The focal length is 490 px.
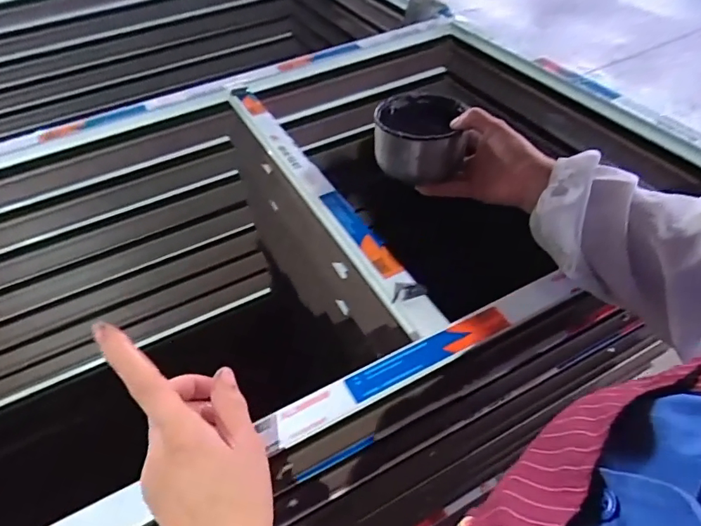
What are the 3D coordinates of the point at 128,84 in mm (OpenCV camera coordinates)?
(-859, -692, 1891)

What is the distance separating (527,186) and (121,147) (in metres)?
0.66

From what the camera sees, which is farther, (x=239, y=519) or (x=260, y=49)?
(x=260, y=49)

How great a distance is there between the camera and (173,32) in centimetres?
181.5

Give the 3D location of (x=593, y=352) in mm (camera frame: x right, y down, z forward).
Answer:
(292, 107, 585)

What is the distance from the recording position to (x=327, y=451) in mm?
416

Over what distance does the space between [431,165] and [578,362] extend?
0.29 meters

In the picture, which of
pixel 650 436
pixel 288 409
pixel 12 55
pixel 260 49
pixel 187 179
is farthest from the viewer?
pixel 260 49

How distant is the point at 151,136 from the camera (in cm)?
81.4

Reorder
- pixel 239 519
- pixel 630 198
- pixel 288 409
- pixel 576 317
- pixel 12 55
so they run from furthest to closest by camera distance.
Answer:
pixel 12 55
pixel 576 317
pixel 630 198
pixel 288 409
pixel 239 519

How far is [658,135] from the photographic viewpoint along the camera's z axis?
26.30 inches

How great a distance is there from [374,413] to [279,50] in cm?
188.8

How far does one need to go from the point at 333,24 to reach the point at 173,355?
117.0cm

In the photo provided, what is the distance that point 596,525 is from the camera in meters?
0.22

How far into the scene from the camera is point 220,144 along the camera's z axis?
846mm

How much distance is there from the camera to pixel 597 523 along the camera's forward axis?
223 millimetres

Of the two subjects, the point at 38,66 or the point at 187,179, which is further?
the point at 38,66

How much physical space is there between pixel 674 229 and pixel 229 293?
0.91 meters

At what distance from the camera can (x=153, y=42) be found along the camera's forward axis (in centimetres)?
181.9

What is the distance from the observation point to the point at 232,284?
3.637 ft

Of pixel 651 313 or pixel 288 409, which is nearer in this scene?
pixel 288 409

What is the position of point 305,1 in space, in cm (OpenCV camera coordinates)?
(-16.1, -94.1, 175.5)

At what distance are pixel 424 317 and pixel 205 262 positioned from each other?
70.5 centimetres
